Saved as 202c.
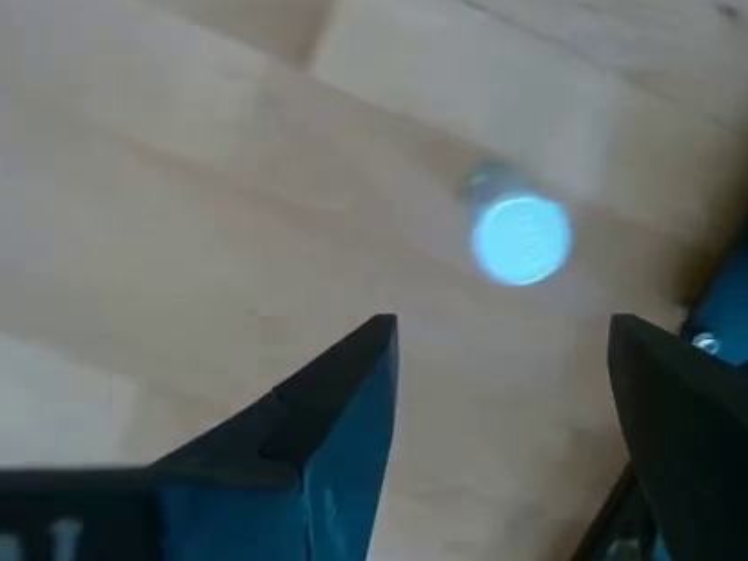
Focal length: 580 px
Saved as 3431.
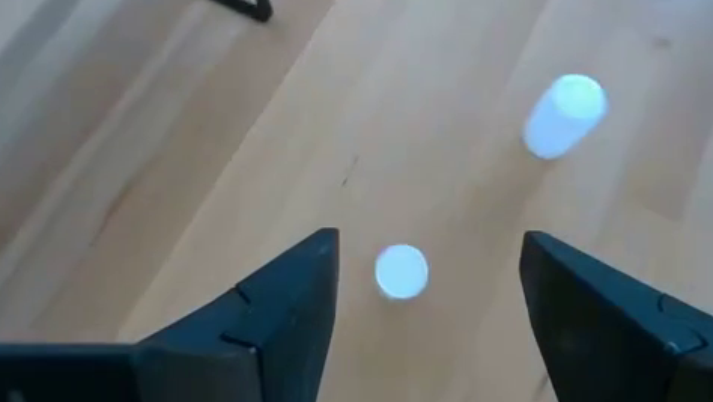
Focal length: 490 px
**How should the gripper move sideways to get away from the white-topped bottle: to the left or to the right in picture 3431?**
Left.

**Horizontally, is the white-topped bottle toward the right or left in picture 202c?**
Right.

